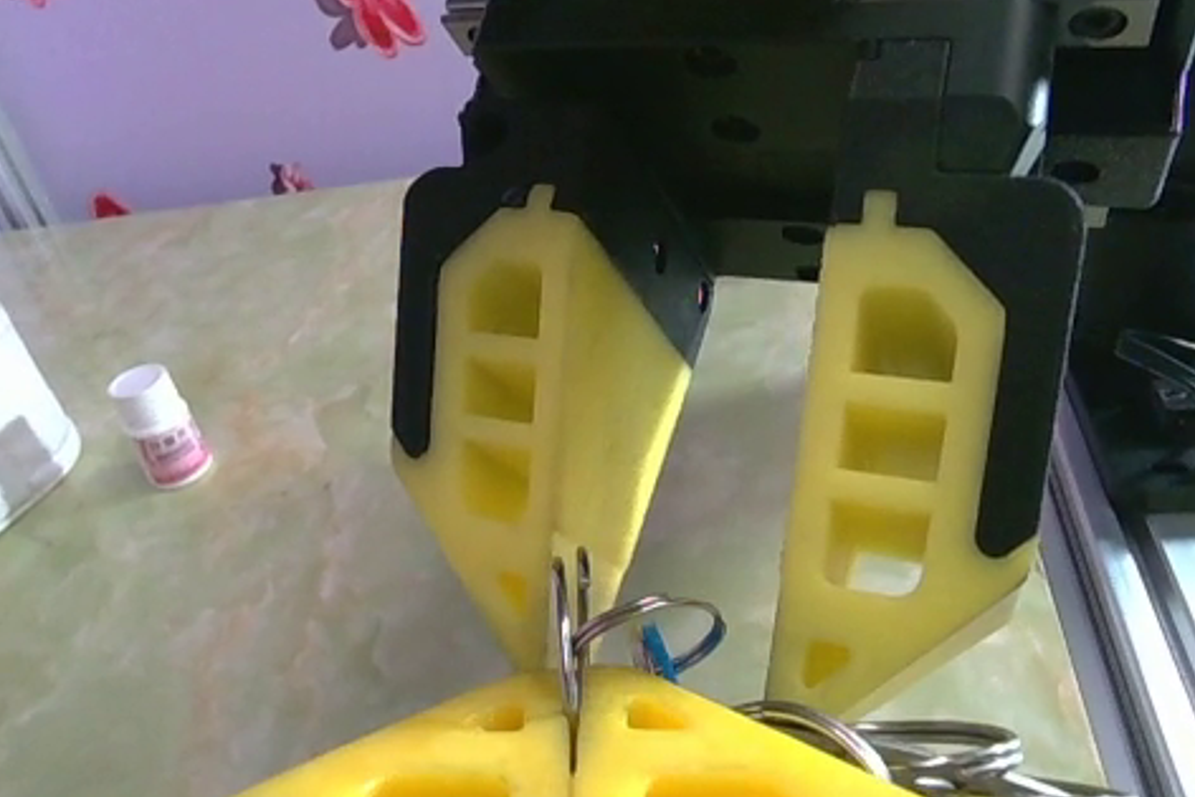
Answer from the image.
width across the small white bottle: 1.0 inches
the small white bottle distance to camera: 16.7 inches
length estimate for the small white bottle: 2.2 inches
